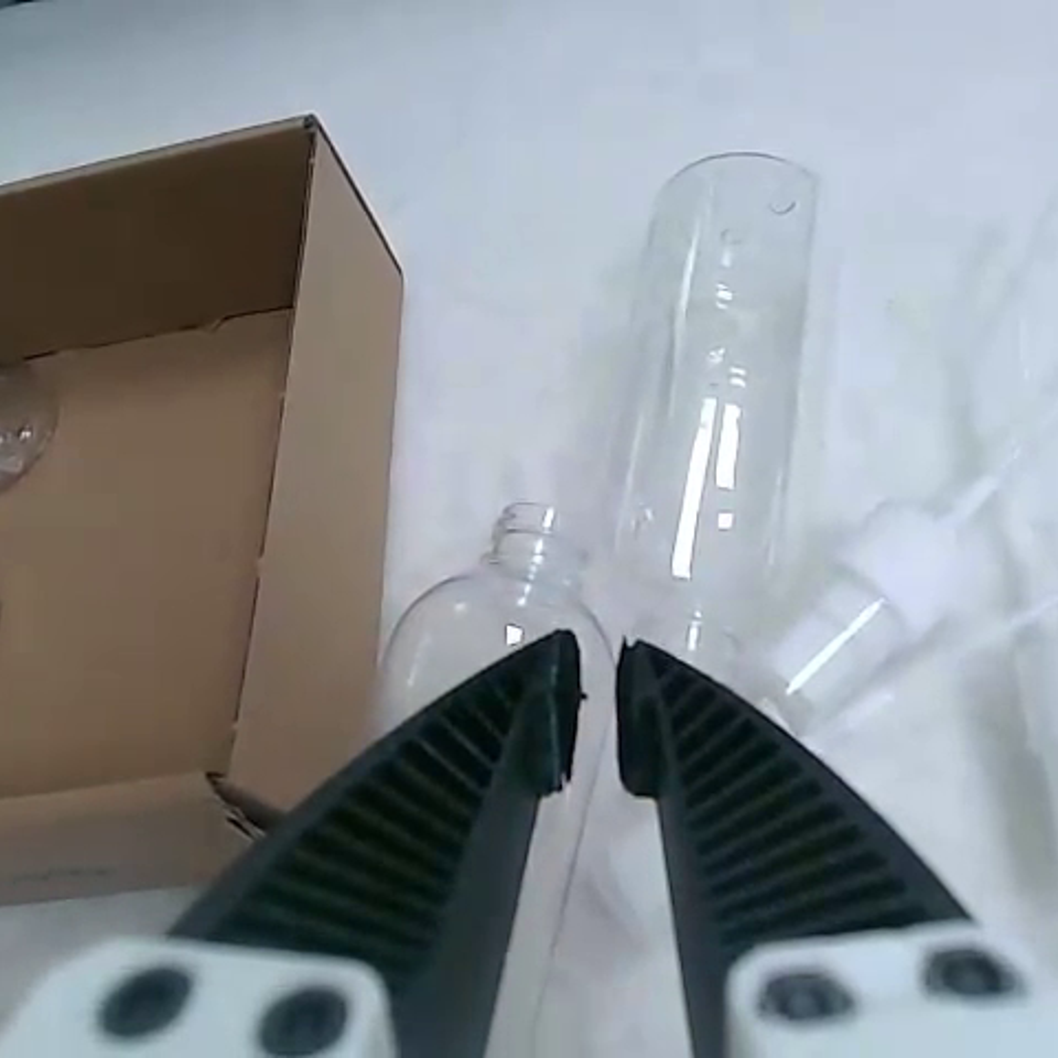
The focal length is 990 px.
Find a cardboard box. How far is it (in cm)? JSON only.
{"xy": [199, 292], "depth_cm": 25.6}
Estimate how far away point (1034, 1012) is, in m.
0.070
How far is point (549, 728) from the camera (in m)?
0.126
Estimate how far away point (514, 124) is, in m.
0.290
